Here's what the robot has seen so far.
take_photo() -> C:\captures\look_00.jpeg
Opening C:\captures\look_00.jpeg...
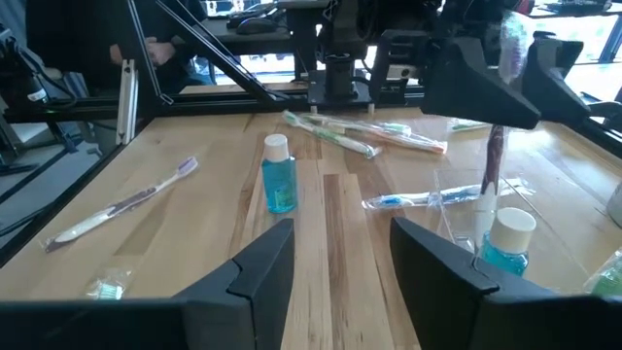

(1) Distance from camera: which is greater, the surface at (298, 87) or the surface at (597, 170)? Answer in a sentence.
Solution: The surface at (298, 87) lies farther out.
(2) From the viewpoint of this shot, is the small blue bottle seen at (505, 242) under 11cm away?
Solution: No
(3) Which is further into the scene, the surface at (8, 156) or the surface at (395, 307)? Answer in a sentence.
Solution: The surface at (8, 156) is the farther one.
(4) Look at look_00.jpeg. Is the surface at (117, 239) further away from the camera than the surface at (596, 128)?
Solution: No
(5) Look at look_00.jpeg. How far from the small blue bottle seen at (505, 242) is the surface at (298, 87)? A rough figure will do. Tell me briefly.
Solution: About 56cm apart.
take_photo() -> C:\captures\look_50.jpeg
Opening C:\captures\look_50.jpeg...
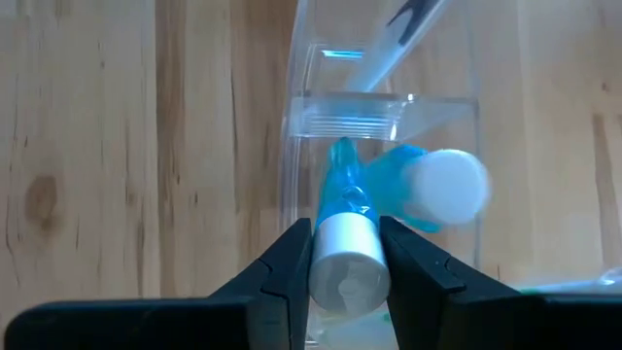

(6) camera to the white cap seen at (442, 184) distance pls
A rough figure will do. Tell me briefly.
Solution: Maybe 9cm.
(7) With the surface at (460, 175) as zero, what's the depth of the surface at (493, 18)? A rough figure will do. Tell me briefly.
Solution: Around 10cm deeper.
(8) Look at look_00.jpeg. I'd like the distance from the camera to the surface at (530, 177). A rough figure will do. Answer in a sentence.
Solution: I'd estimate 39cm.
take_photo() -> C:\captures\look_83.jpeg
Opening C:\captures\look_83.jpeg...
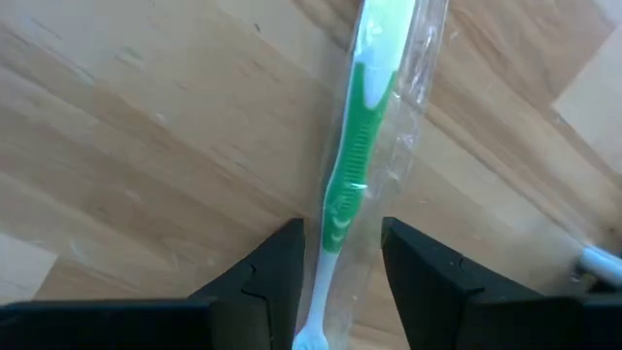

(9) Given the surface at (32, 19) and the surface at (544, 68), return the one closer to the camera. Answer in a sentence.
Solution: The nearer one is the surface at (32, 19).
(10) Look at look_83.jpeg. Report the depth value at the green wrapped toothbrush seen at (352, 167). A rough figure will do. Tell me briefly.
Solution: Around 9cm.
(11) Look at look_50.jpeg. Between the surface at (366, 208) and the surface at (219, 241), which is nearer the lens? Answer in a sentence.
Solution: The nearer one is the surface at (366, 208).
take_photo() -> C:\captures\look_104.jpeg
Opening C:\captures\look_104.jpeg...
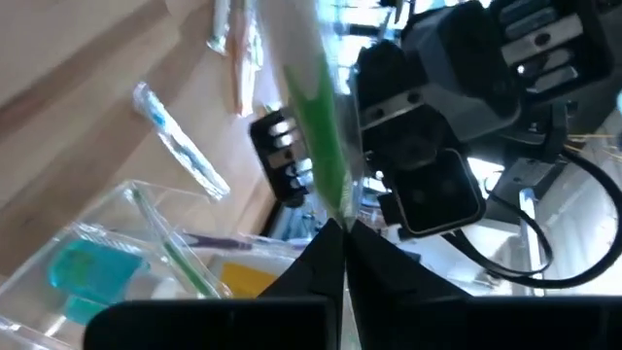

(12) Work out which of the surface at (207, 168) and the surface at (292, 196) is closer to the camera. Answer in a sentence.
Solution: The surface at (292, 196) sits closer.
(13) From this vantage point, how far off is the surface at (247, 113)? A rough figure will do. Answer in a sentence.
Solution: I'd say 43cm.
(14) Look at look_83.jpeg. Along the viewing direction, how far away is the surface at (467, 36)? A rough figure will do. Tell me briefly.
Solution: Roughly 9cm.
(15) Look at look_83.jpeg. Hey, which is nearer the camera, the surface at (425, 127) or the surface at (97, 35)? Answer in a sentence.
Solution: That's the surface at (97, 35).
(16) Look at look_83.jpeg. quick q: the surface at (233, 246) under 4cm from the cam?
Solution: No
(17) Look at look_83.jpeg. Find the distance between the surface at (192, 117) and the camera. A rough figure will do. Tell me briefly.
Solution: Looks like 7cm.
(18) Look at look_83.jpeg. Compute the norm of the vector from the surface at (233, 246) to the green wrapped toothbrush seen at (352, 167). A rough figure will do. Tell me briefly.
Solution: Around 4cm, point to point.
